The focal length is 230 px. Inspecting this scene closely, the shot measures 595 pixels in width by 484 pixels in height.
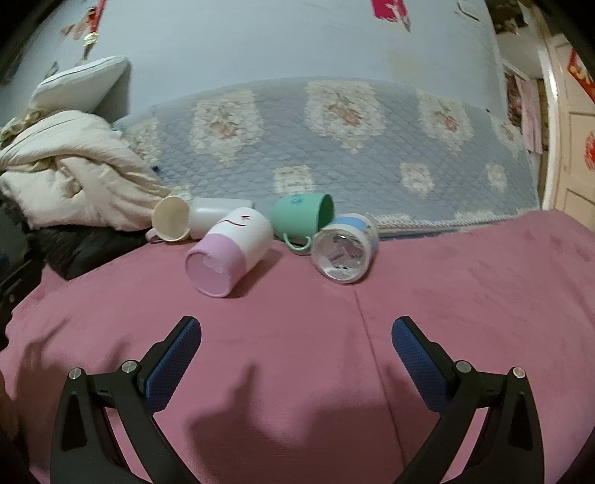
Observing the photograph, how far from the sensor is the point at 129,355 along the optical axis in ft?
0.49

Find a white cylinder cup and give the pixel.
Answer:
(217, 214)

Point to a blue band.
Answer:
[355, 223]

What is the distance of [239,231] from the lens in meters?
0.26

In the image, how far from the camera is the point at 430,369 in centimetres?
6.8

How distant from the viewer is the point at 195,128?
483 mm

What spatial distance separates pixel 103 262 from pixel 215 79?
1.868 feet

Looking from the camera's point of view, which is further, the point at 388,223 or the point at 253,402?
the point at 388,223

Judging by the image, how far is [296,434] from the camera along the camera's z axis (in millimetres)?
121

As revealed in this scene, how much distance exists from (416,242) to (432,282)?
14.0 centimetres

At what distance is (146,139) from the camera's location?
0.49 meters

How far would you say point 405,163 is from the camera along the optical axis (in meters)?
0.47

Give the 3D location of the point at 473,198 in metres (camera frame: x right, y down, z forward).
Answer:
(0.462, -0.139, 0.459)

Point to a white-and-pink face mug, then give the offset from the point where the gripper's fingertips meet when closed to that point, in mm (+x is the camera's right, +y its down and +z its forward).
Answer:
(228, 250), offset (-74, -37, 106)

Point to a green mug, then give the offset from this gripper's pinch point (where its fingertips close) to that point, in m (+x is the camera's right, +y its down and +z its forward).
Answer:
(301, 215), offset (0.006, -0.092, 0.225)

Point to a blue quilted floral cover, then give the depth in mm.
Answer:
(335, 138), 475 mm

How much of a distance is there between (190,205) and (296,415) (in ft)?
1.17

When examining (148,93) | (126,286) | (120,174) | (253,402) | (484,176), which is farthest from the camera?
(148,93)

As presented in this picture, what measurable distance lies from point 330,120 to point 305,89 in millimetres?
104

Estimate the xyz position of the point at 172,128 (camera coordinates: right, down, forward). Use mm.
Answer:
(-334, -330, 483)

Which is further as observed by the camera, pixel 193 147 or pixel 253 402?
pixel 193 147

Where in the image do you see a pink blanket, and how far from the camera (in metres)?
(465,283), 0.242 metres

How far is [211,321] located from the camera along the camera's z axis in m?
0.21
